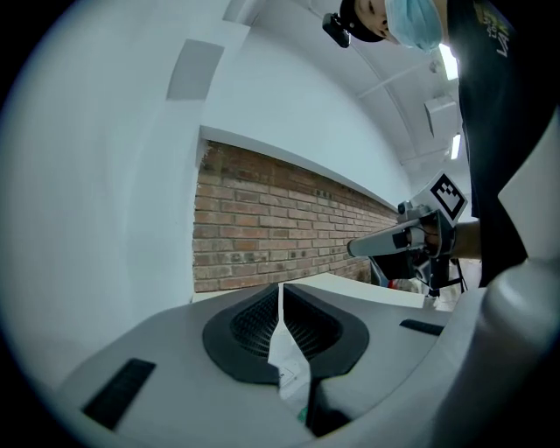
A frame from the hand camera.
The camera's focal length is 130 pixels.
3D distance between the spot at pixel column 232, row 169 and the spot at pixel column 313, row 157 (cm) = 44.5
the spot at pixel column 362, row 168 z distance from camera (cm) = 103.9
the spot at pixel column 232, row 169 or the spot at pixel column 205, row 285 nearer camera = spot at pixel column 205, row 285
